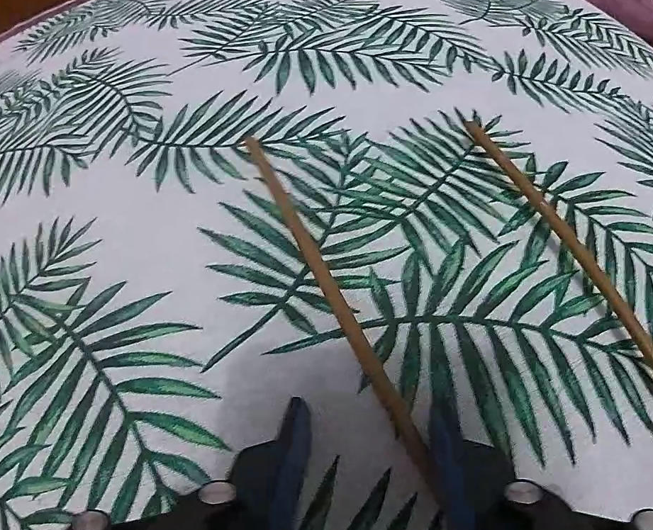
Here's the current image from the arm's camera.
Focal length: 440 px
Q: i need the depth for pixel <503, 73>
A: 24.3 cm
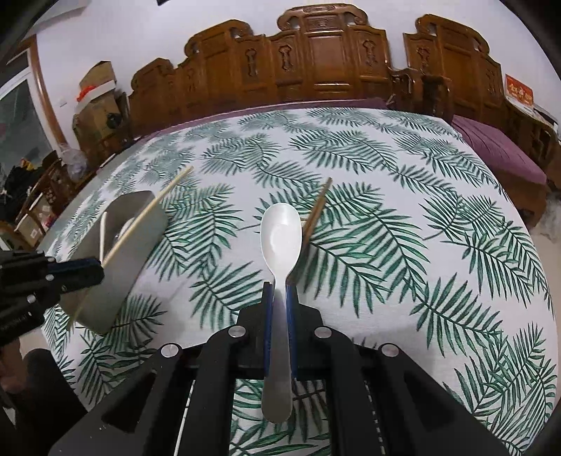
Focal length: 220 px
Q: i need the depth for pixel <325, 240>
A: 22.1 cm
